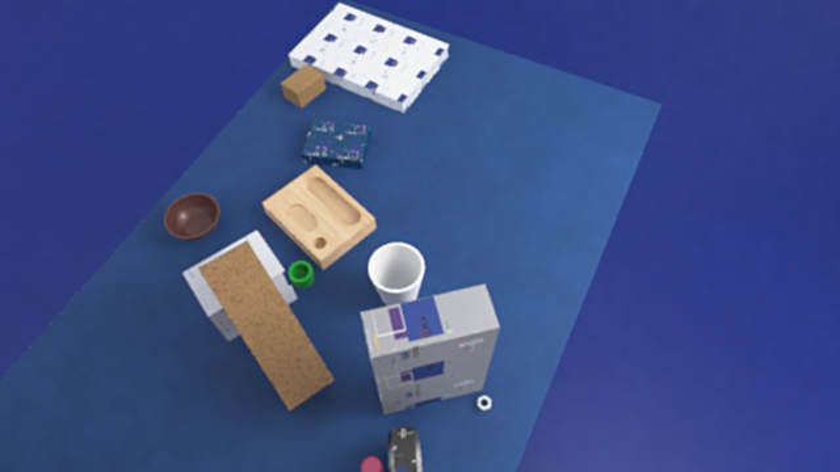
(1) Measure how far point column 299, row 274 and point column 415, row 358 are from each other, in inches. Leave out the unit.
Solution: 12.3
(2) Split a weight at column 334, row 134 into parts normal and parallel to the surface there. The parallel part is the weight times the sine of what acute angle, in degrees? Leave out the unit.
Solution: 0
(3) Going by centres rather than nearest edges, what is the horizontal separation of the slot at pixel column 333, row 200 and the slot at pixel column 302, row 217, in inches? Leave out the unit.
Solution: 2.1
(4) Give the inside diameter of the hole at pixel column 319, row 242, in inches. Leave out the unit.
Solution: 0.8
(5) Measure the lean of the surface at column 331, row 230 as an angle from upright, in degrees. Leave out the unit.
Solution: 90
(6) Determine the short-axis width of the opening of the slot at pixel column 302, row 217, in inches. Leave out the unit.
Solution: 1.2
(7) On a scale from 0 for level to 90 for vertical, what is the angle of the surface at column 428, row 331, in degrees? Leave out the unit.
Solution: 0
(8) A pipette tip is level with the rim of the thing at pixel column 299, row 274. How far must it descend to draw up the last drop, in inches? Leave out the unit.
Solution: 0.8
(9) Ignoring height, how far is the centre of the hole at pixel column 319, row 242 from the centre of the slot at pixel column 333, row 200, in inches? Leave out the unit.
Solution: 3.0
